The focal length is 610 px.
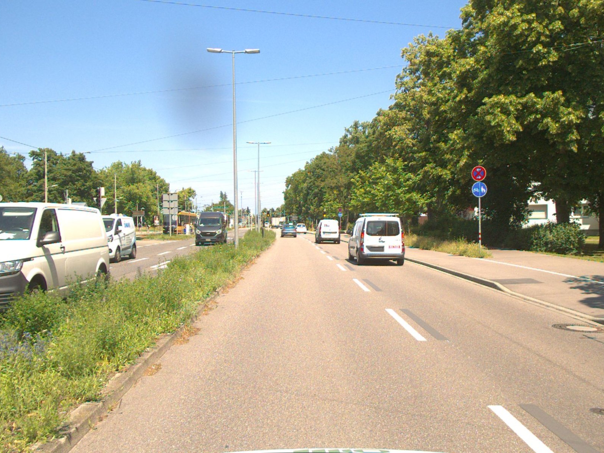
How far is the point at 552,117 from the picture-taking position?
26.2 meters

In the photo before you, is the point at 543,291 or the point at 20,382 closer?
the point at 20,382

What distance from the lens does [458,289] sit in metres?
14.4

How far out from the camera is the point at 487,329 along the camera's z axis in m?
8.91

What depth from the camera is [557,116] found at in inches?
1077

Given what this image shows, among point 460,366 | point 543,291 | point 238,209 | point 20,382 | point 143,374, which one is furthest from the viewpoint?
point 238,209

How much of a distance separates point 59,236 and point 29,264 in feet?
3.40

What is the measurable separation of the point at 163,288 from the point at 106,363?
352cm

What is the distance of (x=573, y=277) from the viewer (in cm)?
1567

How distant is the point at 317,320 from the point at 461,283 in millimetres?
7345

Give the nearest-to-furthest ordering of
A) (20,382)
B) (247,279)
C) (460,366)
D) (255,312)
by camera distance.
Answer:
(20,382) < (460,366) < (255,312) < (247,279)

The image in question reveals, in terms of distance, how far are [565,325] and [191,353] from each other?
5930 mm

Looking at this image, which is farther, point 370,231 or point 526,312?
point 370,231

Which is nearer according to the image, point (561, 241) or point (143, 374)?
point (143, 374)

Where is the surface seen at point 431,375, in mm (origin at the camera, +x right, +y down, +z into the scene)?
(1360, 1486, 6381)

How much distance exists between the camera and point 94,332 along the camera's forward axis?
623cm

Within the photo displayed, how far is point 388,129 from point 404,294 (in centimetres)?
4972

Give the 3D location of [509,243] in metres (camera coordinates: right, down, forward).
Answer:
(11.04, 0.87, 32.24)

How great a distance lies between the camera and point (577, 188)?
97.7ft

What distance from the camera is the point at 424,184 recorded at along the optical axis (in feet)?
176

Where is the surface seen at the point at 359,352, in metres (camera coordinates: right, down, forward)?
(0.68, 1.41, 7.19)

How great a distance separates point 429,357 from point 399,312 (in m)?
3.61

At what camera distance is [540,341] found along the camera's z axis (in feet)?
26.4
